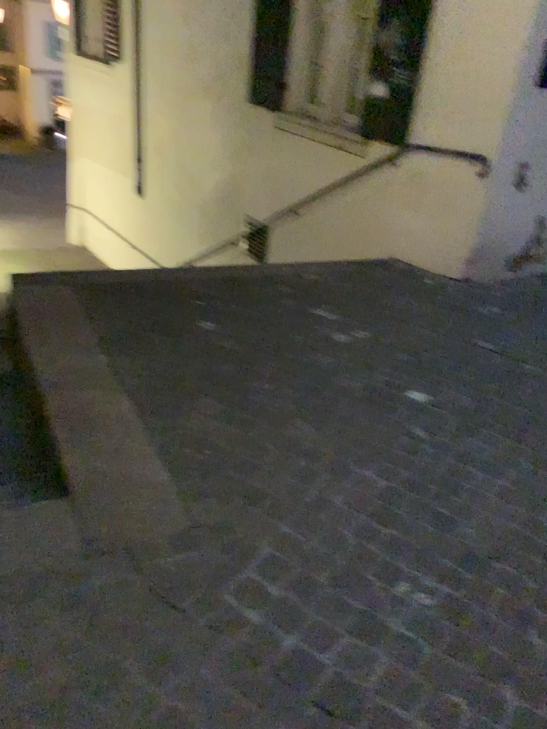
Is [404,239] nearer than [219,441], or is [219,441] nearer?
[219,441]

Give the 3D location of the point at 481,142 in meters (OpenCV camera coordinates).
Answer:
(1.42, -1.46, 4.08)

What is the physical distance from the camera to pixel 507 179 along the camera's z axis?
14.1ft

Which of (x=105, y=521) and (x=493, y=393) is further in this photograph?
(x=493, y=393)

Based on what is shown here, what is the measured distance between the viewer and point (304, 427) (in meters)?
2.44

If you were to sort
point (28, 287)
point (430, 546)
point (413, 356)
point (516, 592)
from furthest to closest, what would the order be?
point (28, 287) > point (413, 356) > point (430, 546) > point (516, 592)

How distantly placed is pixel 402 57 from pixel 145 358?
314cm

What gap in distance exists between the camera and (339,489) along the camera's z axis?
210cm

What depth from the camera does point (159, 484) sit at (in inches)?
80.3

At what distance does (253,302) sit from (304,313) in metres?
0.34

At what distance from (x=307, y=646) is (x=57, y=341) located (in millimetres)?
2010

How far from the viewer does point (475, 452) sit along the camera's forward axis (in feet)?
7.86

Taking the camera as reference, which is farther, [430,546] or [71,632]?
[430,546]

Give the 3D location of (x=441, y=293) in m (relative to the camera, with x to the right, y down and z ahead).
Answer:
(1.16, -0.44, 4.12)

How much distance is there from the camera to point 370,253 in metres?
4.98

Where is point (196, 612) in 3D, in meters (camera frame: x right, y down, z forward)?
(-0.20, 0.67, 1.57)

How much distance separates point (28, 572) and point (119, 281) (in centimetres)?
241

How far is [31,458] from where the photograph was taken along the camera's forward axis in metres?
2.90

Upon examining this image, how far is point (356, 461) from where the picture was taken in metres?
2.26

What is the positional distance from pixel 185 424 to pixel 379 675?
1.21 meters

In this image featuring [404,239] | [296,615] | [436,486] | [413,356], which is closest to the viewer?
[296,615]

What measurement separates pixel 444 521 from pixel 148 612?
101 centimetres

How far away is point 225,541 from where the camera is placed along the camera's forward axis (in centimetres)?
182
